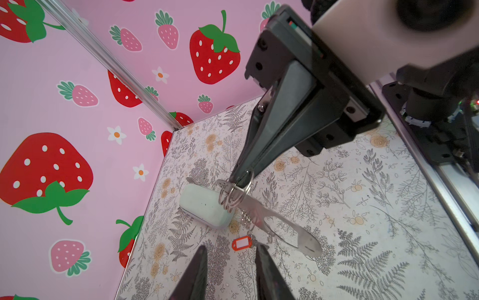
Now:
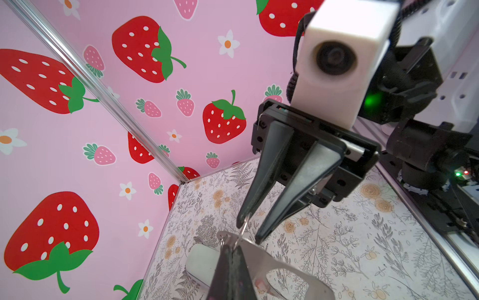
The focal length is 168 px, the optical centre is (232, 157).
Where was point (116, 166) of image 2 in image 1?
[100, 109]
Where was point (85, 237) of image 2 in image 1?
[79, 177]
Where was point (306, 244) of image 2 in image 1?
[294, 180]
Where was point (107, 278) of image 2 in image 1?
[108, 214]
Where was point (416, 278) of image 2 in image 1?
[397, 206]
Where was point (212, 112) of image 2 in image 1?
[200, 42]
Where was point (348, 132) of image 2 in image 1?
moved
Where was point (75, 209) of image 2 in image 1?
[62, 151]
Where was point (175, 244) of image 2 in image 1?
[170, 185]
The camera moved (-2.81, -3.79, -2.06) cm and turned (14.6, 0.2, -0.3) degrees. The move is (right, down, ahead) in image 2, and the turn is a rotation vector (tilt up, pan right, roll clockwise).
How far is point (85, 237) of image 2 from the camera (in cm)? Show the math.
In image 1: (79, 177)
Lens distortion: small, but non-square pixels can throw off triangulation
Depth ≈ 46.4 cm
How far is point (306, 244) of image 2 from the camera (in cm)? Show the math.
In image 1: (294, 180)
Lens distortion: small, but non-square pixels can throw off triangulation
Depth ≈ 38.0 cm
